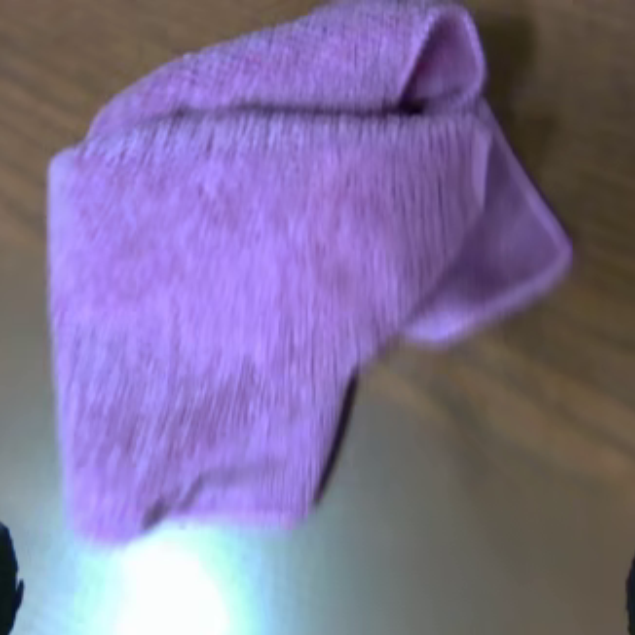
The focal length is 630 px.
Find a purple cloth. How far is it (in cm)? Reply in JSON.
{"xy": [234, 322], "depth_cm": 22.7}
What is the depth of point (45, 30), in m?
0.28
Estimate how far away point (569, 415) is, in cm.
23.7
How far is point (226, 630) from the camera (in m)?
0.26
